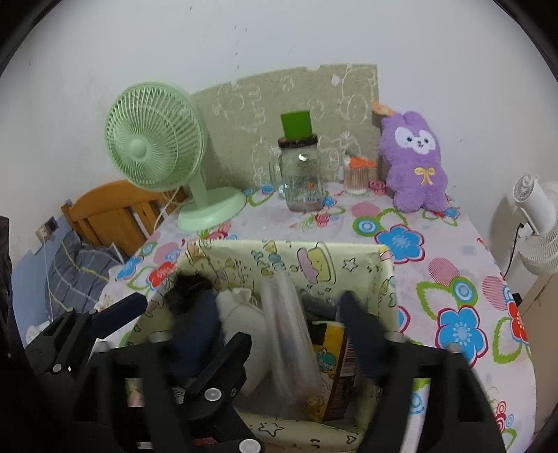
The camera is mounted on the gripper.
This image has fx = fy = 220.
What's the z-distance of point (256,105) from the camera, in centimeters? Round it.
About 42 cm
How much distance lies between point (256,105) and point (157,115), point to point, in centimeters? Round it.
About 25 cm
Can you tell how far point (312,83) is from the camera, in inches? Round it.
About 15 in
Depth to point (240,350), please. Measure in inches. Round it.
About 4 in
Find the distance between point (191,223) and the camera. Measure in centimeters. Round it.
About 44 cm
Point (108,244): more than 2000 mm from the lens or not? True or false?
False
